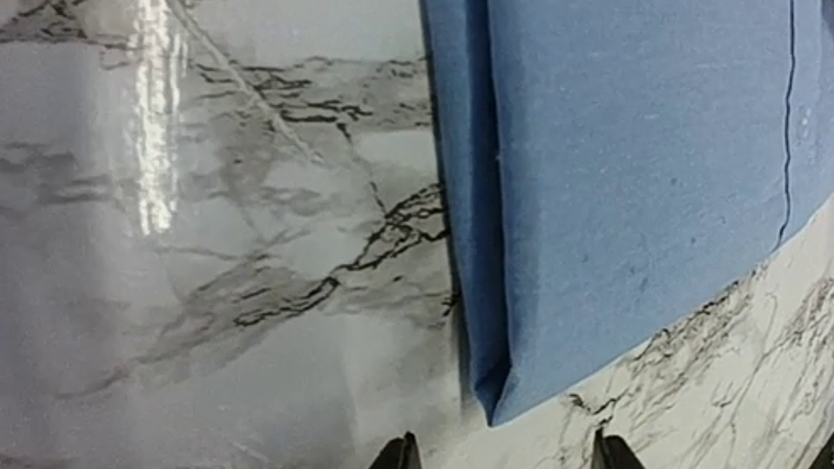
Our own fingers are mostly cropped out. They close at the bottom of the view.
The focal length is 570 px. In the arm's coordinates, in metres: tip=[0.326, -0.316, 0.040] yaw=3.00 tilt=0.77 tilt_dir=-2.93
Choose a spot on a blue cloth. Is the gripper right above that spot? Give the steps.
Blue cloth: pixel (650, 55)
Where the gripper would land: (405, 392)
Offset right in the picture ~ 0.073 m
Offset up in the picture ~ 0.071 m
Picture right, in the arm's axes = (cos(yaw), sin(yaw)) = (cos(3.00), sin(3.00)) = (-0.990, 0.141)
Picture up, in the arm's axes = (-sin(yaw), cos(yaw)) = (-0.141, -0.990)
Move = offset right * picture right + offset up * picture up = 0.073 * (-0.990, 0.141) + 0.071 * (-0.141, -0.990) = (-0.082, -0.060) m
Target = tip + move = (0.326, -0.316) + (-0.082, -0.060) = (0.244, -0.376) m
Length of the move = sqrt((-0.082)**2 + (-0.060)**2) = 0.102 m
Lined up (within 0.02 m)? 0.102 >= 0.02, so no
